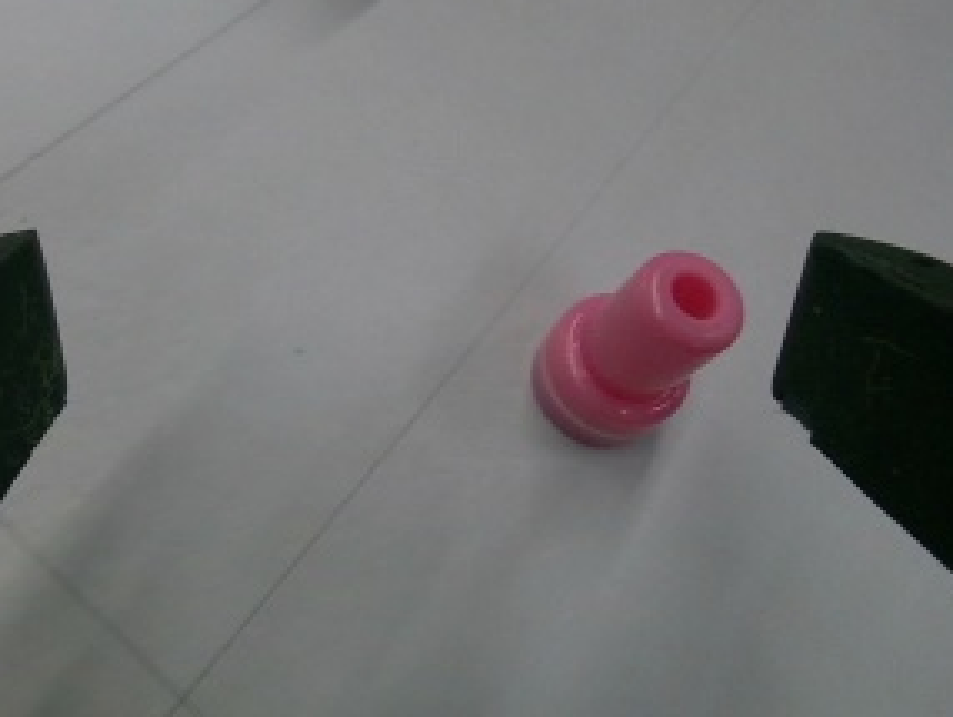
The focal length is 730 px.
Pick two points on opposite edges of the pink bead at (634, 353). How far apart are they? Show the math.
True size ≈ 3.8 cm
Edges: (545, 406), (737, 293)
Apparent size = sqrt((737 - 545)^2 + (406 - 293)^2) = 223 px
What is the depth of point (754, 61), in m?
0.194
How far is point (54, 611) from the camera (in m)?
0.110
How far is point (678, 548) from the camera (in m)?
0.130
